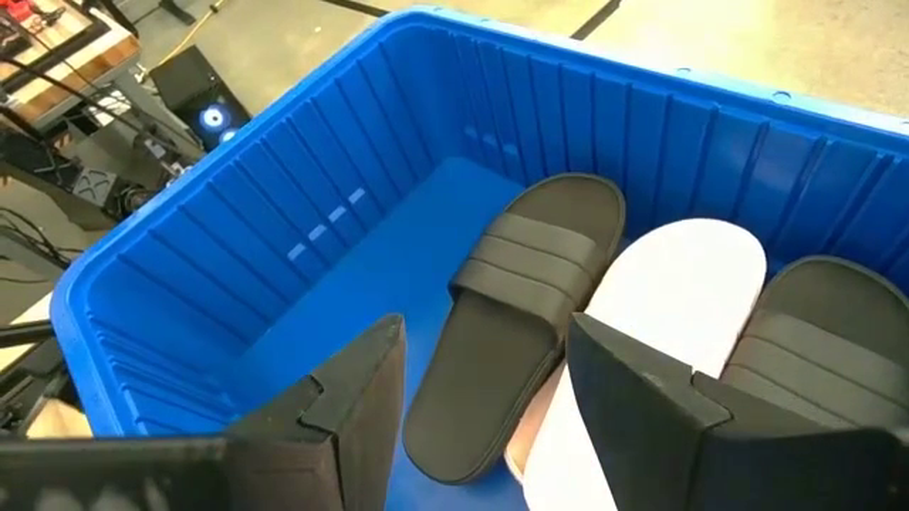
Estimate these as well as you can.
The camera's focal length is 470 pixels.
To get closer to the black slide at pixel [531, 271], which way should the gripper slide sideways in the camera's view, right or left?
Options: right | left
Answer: right
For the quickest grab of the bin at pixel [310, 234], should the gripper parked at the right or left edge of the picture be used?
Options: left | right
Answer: left
